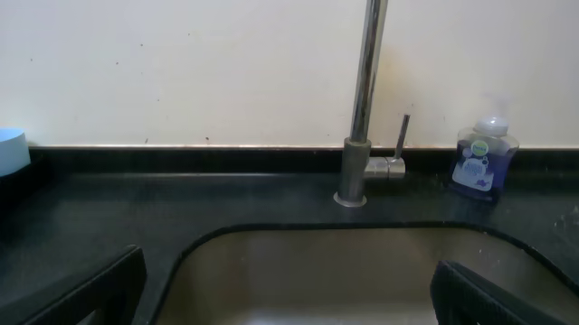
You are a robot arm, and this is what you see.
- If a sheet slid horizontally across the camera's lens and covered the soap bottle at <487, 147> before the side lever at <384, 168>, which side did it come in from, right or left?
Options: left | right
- right
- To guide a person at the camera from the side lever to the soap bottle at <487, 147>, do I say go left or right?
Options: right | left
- right
